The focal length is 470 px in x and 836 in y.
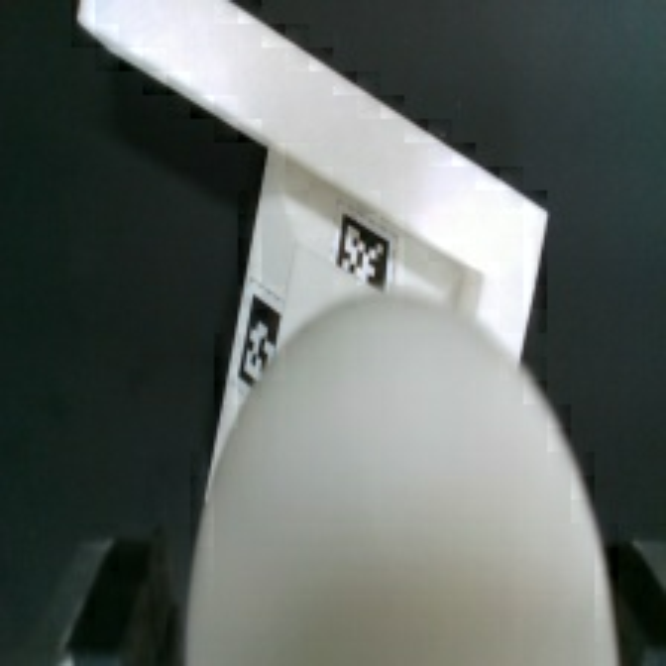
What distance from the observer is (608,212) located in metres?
0.212

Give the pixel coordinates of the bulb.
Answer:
[388, 492]

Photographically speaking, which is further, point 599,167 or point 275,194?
point 599,167

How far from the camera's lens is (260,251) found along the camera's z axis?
0.610ft

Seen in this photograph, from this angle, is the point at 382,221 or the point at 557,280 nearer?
the point at 382,221

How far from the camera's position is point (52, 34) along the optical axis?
0.181 metres

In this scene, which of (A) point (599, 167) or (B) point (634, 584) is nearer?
(B) point (634, 584)

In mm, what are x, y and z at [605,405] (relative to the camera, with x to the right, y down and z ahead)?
(124, 20, 219)

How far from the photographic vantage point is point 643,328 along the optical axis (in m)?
0.218

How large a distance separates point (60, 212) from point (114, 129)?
2.8 cm

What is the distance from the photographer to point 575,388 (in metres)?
0.217

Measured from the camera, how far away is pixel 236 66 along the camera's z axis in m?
0.160

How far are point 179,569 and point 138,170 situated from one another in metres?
0.096

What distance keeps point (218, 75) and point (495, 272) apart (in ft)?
0.354

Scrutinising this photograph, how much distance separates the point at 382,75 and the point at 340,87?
3.9 centimetres

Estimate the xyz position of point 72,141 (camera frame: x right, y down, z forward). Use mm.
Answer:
(-104, -41, 185)

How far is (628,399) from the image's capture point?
22.0 cm

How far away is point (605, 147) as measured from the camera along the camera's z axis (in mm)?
210
